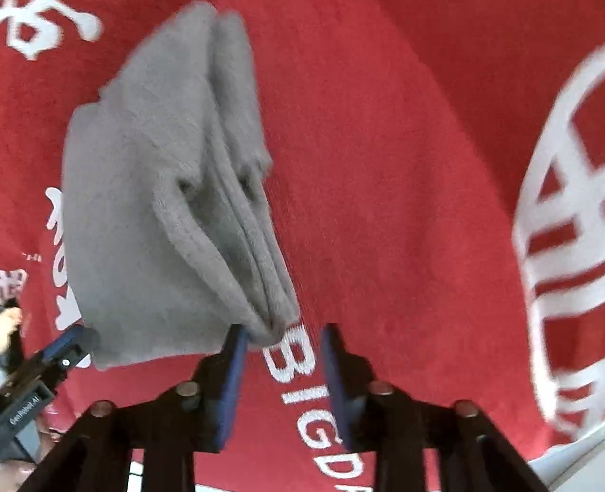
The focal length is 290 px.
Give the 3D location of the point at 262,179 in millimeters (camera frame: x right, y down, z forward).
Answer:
(-24, -40, 174)

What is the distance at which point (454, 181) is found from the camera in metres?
0.143

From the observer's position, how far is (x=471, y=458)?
47 mm

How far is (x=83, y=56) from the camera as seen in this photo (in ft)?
0.692

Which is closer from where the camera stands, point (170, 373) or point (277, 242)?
point (277, 242)

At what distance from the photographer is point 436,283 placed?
0.473ft

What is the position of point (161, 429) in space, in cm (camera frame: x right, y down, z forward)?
(-3.5, 4.6, 5.6)

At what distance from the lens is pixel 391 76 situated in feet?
0.510

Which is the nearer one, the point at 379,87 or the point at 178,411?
the point at 178,411

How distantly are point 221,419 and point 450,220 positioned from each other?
14.0cm

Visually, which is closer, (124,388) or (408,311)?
(408,311)

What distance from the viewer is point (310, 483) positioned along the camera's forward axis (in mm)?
188

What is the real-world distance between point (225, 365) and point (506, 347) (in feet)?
0.492

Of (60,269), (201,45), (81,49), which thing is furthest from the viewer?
(60,269)

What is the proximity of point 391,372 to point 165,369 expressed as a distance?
19.2 centimetres

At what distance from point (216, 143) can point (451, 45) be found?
164mm

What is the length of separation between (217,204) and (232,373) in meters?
0.094

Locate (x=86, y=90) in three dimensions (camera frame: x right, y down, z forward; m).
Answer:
(-0.267, -0.203, 0.256)

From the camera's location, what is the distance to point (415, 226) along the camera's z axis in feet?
0.486

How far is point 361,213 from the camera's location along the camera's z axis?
0.158m

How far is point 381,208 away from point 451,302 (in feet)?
0.210

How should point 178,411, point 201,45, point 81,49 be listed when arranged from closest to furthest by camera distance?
1. point 178,411
2. point 201,45
3. point 81,49

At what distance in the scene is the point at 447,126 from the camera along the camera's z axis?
14.6 centimetres
